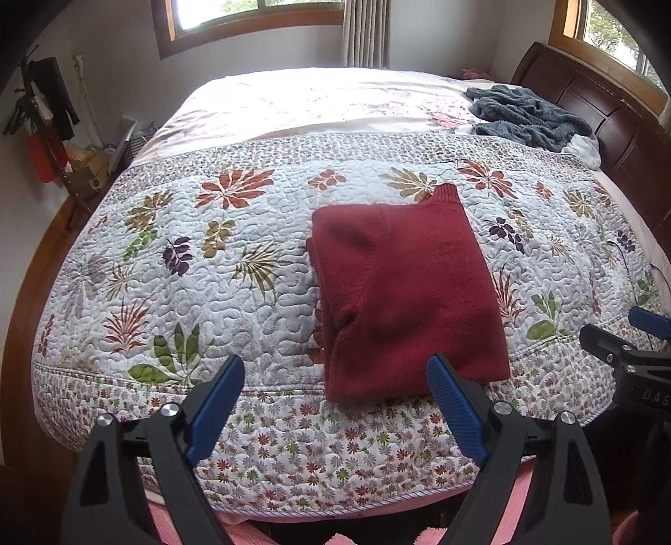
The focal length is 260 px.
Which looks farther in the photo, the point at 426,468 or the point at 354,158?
the point at 354,158

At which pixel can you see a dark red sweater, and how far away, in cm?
(402, 289), 29.7 cm

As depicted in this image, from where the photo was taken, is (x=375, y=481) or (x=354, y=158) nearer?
(x=375, y=481)

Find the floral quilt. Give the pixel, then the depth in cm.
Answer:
(209, 268), 35.7 cm

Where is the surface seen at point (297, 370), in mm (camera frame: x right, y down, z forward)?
(-45, 100, 288)

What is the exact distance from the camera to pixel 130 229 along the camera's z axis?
41.3cm

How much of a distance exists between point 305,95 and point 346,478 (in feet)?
3.793

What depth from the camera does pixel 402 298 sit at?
0.292 metres

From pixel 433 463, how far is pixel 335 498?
0.117 meters

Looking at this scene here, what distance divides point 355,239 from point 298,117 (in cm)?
62.5

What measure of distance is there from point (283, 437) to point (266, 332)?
5.21 inches

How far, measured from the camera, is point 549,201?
47.6 centimetres

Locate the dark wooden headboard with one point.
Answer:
(607,112)

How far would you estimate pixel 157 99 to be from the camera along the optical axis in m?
1.300

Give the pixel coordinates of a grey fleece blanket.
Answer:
[528,115]

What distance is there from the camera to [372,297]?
28.2 centimetres

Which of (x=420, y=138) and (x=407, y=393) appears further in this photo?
(x=420, y=138)

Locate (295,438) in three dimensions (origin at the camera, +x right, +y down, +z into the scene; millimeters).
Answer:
(-43, 165, 241)

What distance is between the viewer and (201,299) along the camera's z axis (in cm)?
32.4

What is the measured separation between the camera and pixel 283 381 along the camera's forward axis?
0.281m

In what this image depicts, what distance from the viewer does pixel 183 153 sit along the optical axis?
23.27 inches
